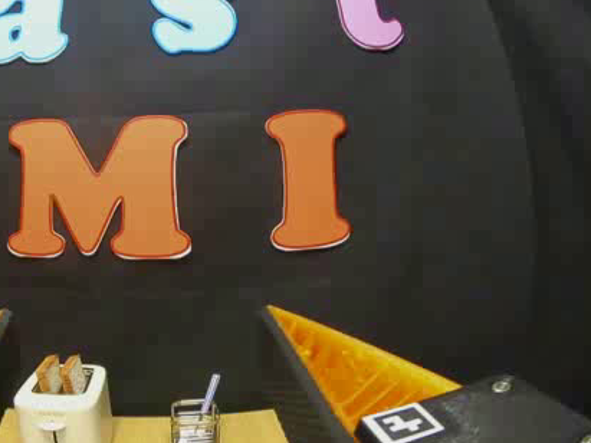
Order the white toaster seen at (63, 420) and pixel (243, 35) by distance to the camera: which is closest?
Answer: white toaster seen at (63, 420)
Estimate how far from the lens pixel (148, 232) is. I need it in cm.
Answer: 78.5
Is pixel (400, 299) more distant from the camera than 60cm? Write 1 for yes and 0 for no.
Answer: 1
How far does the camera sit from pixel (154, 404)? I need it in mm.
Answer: 778
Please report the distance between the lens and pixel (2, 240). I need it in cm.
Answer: 73.2
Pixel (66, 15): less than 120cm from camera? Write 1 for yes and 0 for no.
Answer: 1
